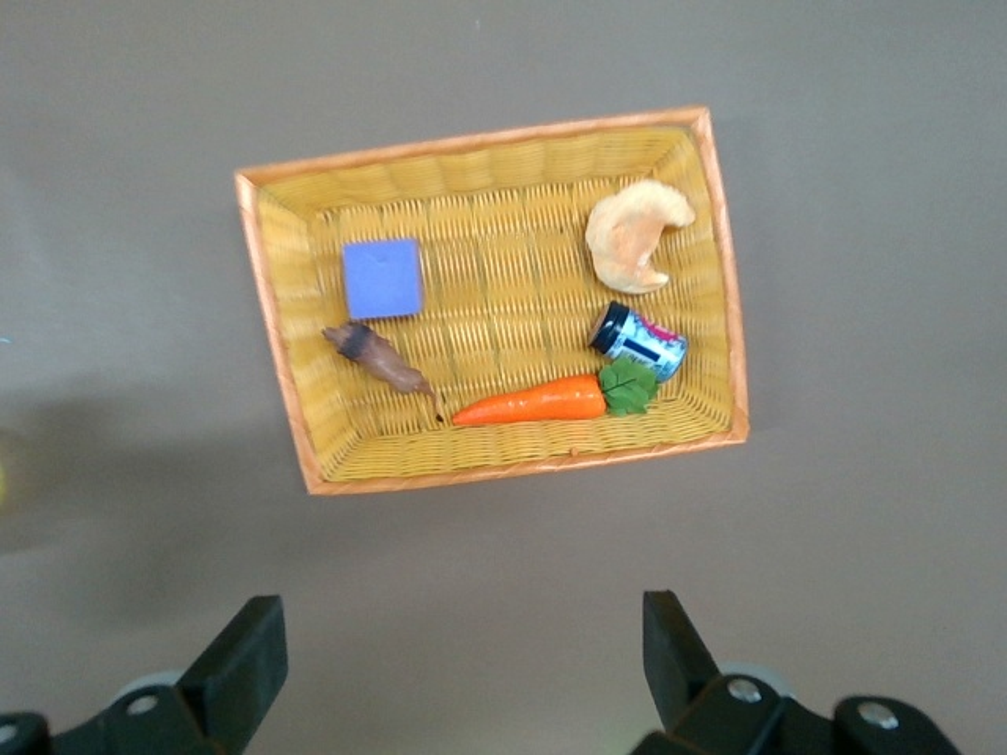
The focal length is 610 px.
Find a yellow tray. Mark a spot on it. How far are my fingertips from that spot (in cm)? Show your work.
Where the fingertips would meet: at (467, 601), depth: about 16.4 cm
Yellow tray: at (494, 205), depth: about 55.7 cm
Ahead = object depth - fingertip depth = 55.7 - 16.4 = 39.3 cm
Right of the fingertips: about -0.1 cm
Down from the fingertips: about -22.0 cm
Distance = sqrt(ahead^2 + right^2 + down^2) = sqrt(39.3^2 + (-0.1)^2 + (-22.0)^2) = 45.0 cm
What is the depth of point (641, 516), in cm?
59.7
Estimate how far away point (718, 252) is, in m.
0.514
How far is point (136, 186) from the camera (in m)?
0.564
